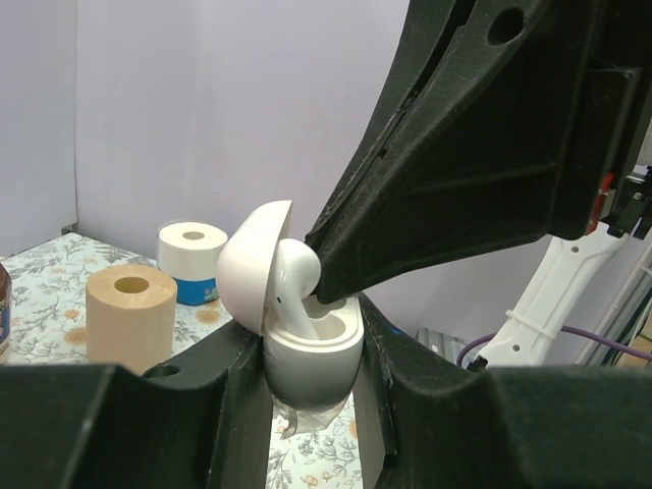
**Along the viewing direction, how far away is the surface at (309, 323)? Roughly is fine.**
~9 cm

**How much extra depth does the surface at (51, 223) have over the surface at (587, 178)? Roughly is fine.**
~67 cm

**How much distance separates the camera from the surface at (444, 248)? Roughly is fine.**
~12 cm

